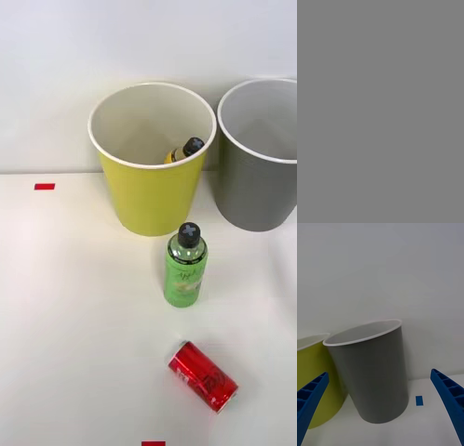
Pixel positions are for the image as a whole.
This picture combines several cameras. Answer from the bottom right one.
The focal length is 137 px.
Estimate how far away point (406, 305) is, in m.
0.413
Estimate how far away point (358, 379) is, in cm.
30.4
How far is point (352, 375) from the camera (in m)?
0.302
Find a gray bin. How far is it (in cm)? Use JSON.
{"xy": [373, 376], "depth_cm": 29.8}
